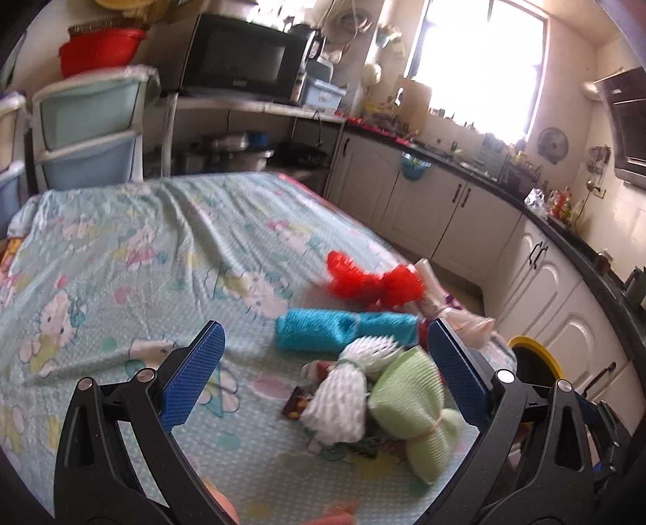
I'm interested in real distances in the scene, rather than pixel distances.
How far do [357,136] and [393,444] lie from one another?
1.575 meters

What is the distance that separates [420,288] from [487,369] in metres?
0.256

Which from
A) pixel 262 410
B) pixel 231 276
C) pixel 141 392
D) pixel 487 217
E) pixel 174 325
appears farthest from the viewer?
pixel 487 217

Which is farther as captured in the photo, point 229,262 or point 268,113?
point 268,113

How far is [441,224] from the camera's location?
55.72 inches

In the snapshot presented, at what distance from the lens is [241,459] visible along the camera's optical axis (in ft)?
0.481

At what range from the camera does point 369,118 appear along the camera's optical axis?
1.728 m

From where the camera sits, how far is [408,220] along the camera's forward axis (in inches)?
59.70

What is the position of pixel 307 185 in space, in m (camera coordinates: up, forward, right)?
(0.502, 1.691, -0.106)

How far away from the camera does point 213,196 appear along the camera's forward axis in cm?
49.7

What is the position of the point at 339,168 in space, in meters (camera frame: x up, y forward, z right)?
(0.593, 1.583, 0.114)

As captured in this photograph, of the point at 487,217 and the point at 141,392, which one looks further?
the point at 487,217

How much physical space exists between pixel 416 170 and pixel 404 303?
1.175 metres

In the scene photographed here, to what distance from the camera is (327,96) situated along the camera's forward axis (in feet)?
3.954

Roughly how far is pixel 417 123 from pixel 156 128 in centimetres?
176.7

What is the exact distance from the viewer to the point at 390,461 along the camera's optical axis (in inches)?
6.70

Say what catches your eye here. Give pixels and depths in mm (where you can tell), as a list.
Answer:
- white foam net (343,388)
- blue foam net (343,329)
- table (141,259): 295 mm
- red foam net (374,281)
- microwave (242,57): 544 mm
- yellow-rimmed bin (537,362)

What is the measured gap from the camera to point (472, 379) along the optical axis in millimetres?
67
